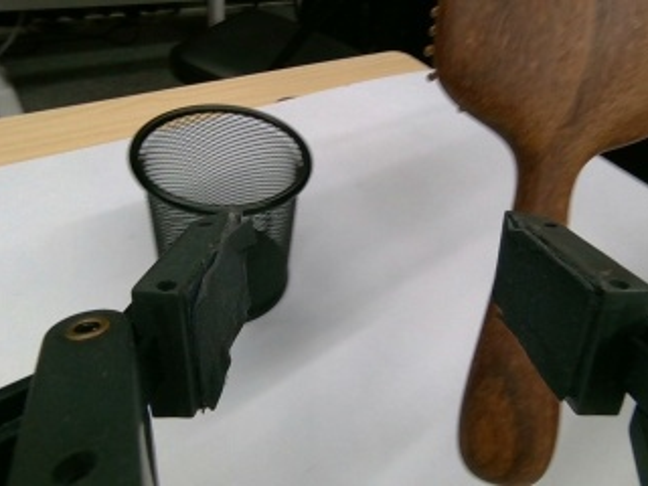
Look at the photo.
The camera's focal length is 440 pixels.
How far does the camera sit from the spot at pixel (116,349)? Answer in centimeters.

6.6 centimetres

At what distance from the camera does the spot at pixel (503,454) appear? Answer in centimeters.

12.4 centimetres

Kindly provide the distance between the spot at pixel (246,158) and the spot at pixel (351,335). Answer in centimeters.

12.6 centimetres

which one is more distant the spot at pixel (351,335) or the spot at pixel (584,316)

the spot at pixel (351,335)

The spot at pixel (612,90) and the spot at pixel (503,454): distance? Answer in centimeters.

11.2 centimetres

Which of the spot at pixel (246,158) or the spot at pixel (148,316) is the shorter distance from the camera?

the spot at pixel (148,316)

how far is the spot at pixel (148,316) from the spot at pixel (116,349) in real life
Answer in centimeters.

0.8 centimetres

